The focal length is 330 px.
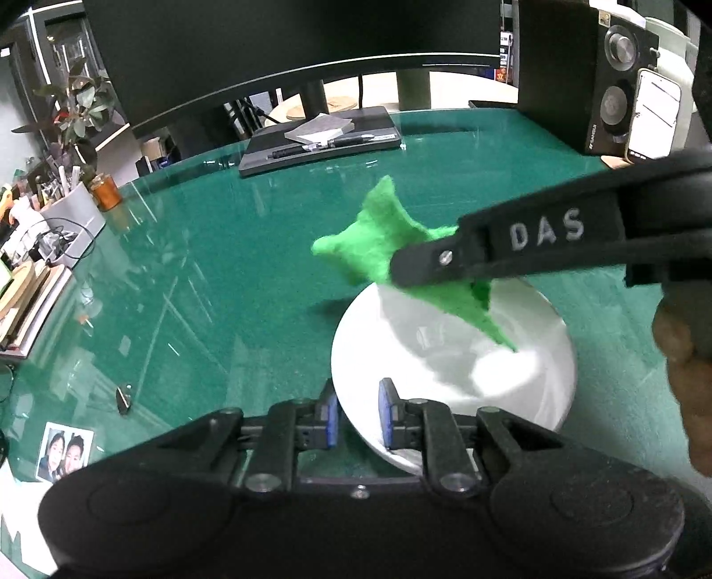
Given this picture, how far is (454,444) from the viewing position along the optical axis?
75 mm

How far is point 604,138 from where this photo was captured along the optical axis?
0.34m

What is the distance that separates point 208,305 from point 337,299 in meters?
0.12

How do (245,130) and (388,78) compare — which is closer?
(388,78)

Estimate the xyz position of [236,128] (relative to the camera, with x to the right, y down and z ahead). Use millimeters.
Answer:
(-921, -1314, 2065)

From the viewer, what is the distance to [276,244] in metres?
0.30

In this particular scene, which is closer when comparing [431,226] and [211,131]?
[431,226]

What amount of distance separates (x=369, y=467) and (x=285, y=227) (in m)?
0.24

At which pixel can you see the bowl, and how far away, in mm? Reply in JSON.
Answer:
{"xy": [450, 356], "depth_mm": 167}

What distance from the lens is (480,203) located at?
309mm

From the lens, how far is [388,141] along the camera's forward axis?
0.41 meters

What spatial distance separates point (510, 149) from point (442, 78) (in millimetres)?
753

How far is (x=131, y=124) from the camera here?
358mm

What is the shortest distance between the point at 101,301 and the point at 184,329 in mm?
164

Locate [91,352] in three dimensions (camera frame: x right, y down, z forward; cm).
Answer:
(-27.2, 4.8, 24.8)

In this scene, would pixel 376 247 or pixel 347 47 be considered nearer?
pixel 376 247

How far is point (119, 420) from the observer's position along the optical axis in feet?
0.65

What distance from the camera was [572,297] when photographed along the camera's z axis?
8.62 inches
